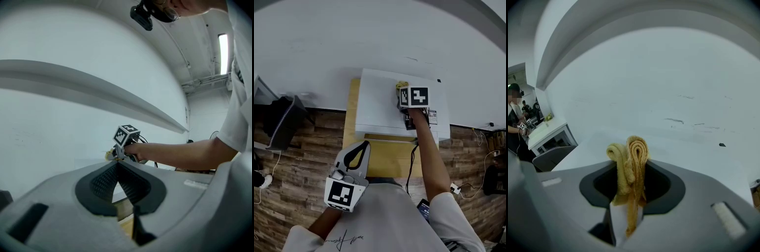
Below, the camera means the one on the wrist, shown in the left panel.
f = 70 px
Could you tell me how far apart the cloth seen at (109, 154) and the surface at (119, 109) really are (meters)? No need to be exact. Digits only.
0.48

Between the cloth seen at (109, 154) and the surface at (117, 76), which is further from where the shot was taken?
surface at (117, 76)

Give me the range from the camera to the surface at (163, 148). Answer in meters. No need to be exact. Digits only.
0.21

Which is at less depth: the surface at (156, 152) or the surface at (101, 123)?
surface at (156, 152)

What is the depth value of the surface at (119, 109) (meters)? No need to be exact. Digits only.
0.70

Distance of the surface at (82, 87) relative to the surface at (117, 76) (meters)? No need to be exact. Digits only.
0.28

